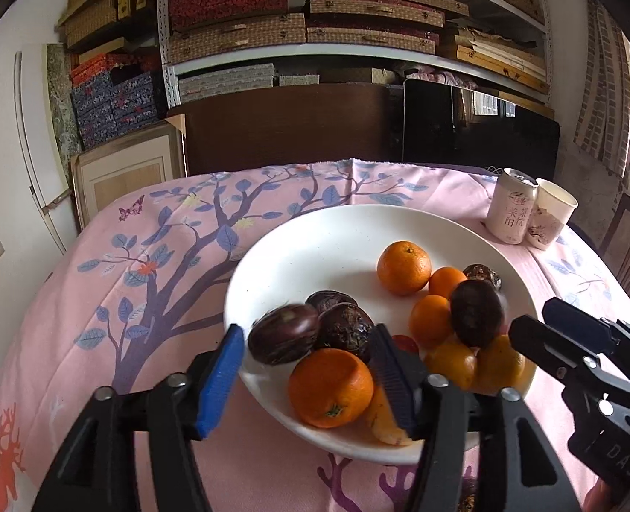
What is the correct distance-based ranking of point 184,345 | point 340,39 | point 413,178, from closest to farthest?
point 184,345, point 413,178, point 340,39

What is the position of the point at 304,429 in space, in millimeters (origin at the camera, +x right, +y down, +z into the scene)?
(-5, 85, 109)

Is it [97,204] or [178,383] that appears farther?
[97,204]

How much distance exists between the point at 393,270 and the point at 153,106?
3.974ft

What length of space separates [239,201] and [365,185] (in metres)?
0.192

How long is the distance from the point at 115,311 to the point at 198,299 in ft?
0.320

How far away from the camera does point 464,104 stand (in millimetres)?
795

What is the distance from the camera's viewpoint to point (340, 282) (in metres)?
0.235

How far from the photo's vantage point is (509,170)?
0.265 m

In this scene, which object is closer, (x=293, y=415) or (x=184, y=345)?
(x=293, y=415)

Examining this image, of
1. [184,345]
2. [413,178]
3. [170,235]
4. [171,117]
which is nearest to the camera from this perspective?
[184,345]

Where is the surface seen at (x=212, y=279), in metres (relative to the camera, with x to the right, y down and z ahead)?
(-0.099, 0.023, 0.241)

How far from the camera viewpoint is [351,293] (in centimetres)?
22.4

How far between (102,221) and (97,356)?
30.8 centimetres

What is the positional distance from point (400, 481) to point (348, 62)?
1237 mm

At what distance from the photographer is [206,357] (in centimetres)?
8.5

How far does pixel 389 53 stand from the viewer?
2.578 feet

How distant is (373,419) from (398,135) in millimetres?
1061

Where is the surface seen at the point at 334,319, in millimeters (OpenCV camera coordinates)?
(12, 37, 152)

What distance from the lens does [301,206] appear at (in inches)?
13.63

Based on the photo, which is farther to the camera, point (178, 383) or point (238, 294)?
point (238, 294)

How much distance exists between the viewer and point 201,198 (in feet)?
1.235

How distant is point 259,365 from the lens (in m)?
0.145
